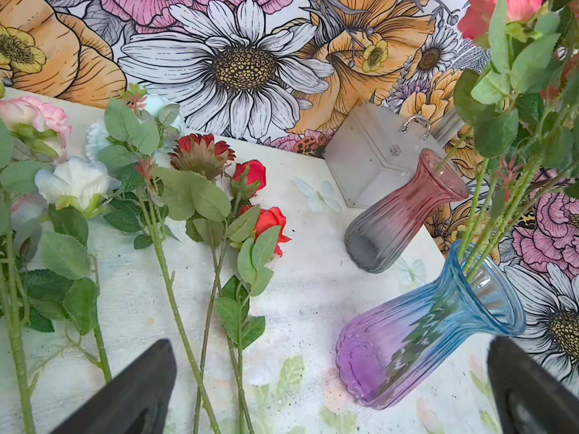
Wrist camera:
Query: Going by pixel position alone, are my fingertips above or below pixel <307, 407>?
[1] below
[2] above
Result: 2
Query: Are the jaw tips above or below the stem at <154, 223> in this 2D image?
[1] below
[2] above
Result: 1
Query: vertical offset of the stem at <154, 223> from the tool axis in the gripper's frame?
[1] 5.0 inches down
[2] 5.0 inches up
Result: 1
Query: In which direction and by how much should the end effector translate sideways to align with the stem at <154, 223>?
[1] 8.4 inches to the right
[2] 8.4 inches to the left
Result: 2
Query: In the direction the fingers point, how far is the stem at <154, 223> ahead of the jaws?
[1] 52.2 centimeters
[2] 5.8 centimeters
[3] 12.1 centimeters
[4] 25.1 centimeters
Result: 4
